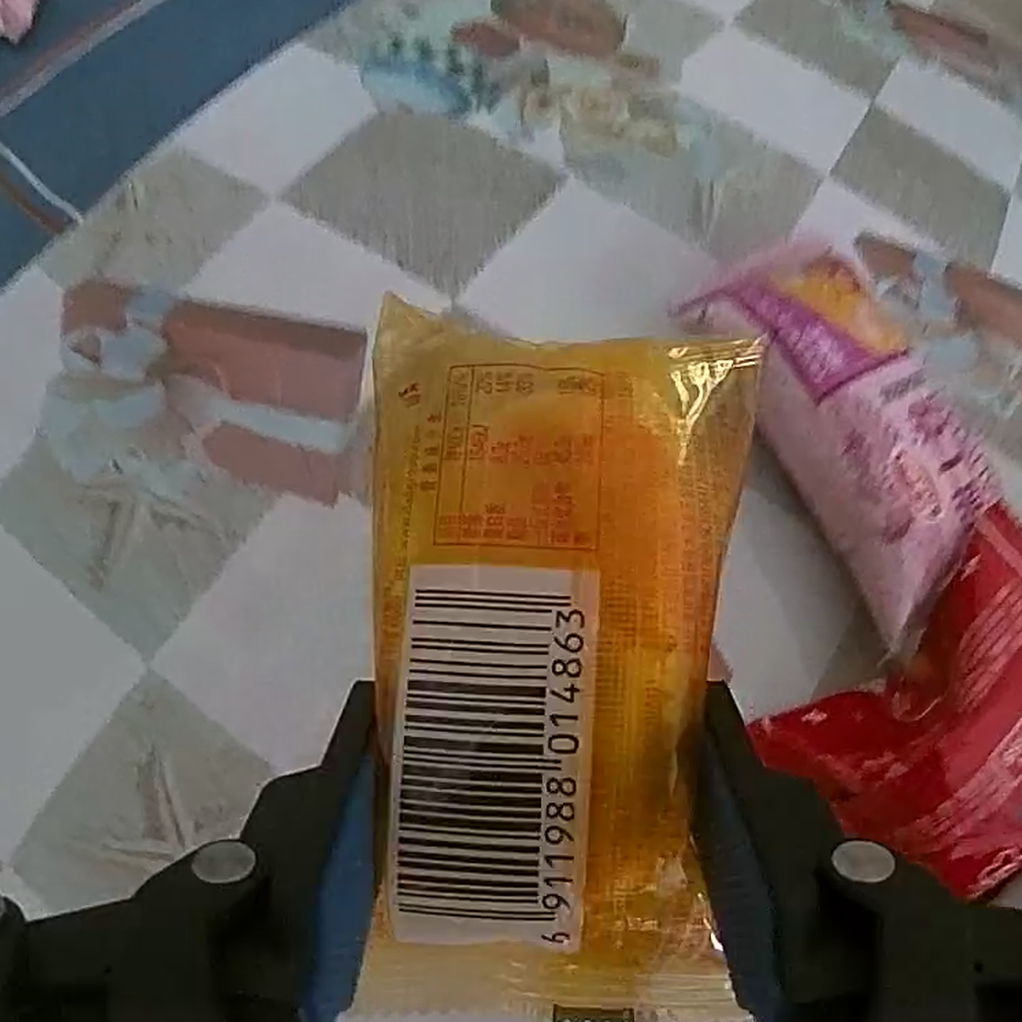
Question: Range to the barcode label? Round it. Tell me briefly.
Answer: About 10 centimeters.

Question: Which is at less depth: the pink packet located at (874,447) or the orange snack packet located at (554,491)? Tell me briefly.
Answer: Closer: the orange snack packet

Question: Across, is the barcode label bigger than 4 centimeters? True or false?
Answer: False.

